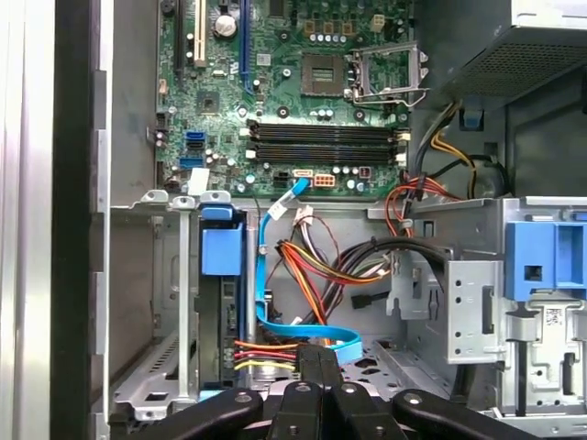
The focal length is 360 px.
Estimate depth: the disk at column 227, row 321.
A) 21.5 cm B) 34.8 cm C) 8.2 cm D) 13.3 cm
A
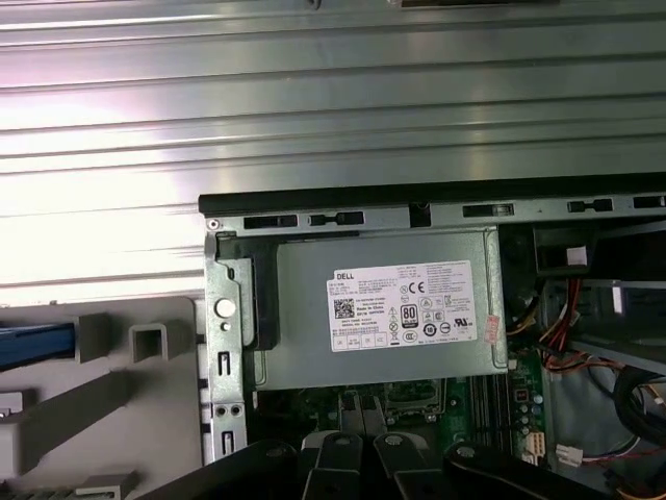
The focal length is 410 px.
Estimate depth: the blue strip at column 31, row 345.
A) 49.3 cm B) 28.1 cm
B
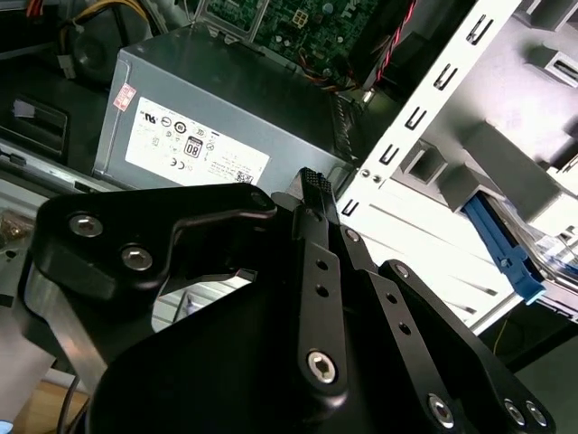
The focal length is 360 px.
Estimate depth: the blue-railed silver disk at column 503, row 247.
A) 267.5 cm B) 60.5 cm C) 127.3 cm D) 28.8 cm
D
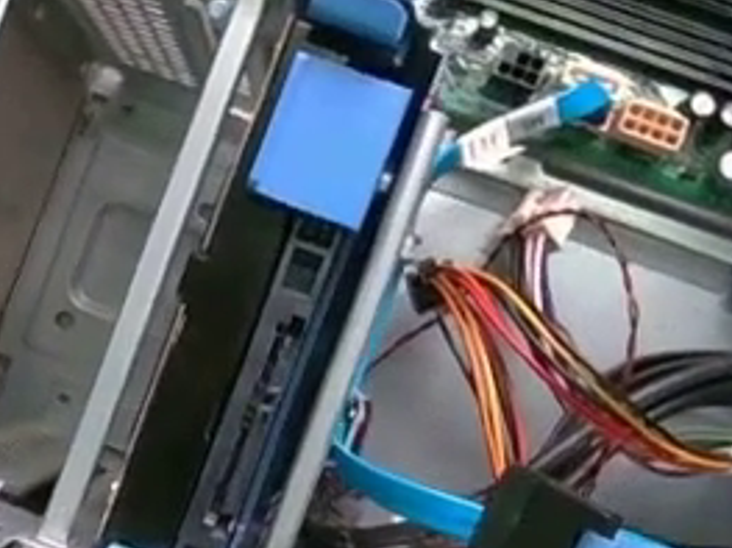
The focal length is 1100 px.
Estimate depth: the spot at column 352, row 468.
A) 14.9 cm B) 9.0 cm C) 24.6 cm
C
